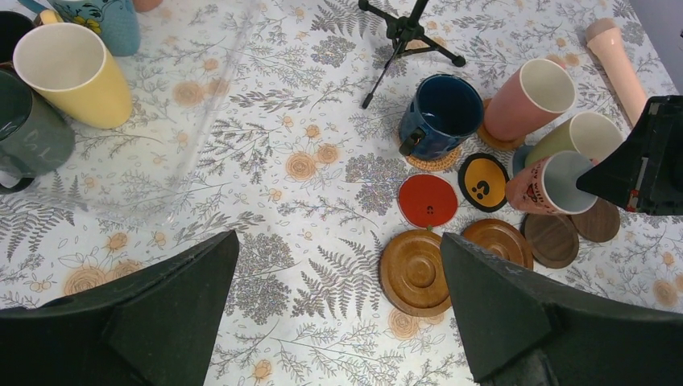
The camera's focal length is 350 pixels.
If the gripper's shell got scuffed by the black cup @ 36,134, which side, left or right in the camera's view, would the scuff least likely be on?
right
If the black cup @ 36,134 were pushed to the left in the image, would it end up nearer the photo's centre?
no
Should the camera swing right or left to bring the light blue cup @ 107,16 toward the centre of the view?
left
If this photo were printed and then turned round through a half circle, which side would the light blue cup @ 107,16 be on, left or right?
right
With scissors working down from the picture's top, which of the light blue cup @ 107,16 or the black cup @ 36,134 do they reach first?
the light blue cup
